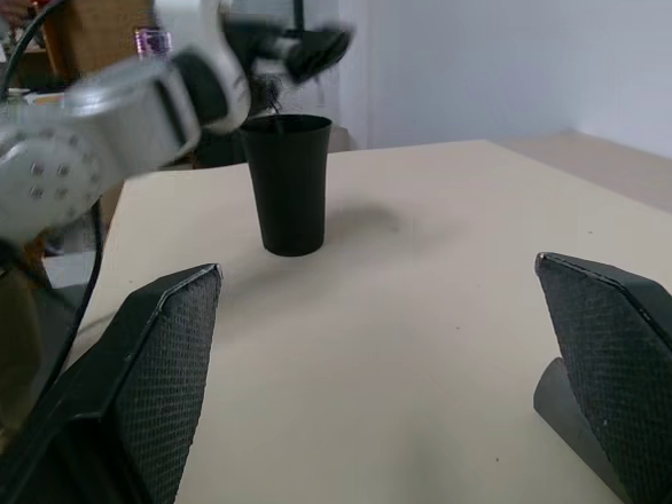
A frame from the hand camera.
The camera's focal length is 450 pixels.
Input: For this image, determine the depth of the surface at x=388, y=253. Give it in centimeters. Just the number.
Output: 39.8
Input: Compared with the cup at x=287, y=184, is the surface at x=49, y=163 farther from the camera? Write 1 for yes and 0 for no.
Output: 0
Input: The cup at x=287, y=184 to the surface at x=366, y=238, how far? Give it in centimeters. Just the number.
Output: 10.7
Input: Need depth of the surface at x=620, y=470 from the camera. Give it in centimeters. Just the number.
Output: 7.3
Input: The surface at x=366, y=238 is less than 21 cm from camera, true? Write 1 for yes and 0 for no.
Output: 0
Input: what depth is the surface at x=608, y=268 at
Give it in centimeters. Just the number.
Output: 8.2
